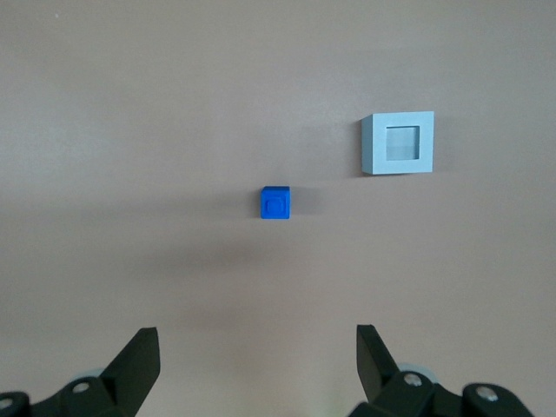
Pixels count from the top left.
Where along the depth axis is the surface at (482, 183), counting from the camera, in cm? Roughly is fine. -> 58 cm
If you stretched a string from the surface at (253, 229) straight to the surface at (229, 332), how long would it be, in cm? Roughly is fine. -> 21 cm
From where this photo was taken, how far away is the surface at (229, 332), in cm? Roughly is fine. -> 63 cm
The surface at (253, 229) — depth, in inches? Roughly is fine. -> 24 in
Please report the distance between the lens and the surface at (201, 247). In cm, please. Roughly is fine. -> 61 cm
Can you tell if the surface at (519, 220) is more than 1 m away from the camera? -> No
